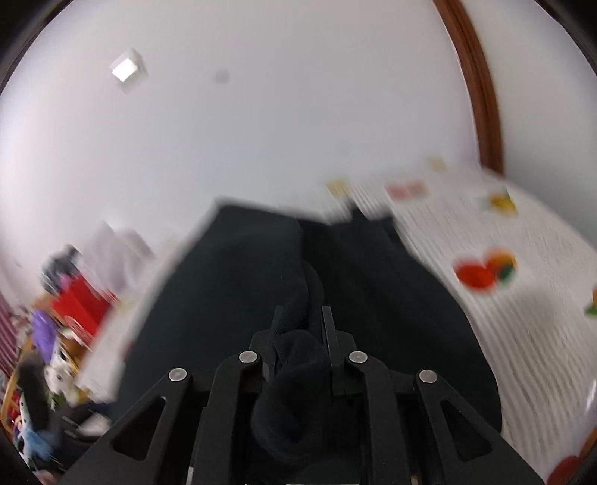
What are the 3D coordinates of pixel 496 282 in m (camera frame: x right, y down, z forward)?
(0.185, 0.028, 0.163)

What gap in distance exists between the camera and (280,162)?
1.576 ft

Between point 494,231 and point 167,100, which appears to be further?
point 167,100

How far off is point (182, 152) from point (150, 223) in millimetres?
233

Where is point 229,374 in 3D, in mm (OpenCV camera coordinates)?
(-25, 41, 68)

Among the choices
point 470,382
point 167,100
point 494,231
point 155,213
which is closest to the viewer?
point 470,382

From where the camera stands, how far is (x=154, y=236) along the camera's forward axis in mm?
574

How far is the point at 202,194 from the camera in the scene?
514mm

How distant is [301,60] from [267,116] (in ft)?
0.48

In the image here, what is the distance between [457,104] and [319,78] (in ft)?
1.12

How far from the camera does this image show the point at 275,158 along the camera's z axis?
0.48 meters

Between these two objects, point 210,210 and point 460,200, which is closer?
point 460,200

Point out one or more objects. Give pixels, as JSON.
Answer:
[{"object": "dark garment", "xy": [231, 298]}]

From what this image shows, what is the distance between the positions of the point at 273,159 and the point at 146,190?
357mm

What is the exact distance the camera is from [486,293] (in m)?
0.16

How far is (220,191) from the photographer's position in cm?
51.3

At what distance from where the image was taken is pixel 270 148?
463 millimetres

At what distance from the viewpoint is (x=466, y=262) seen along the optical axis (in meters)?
0.20
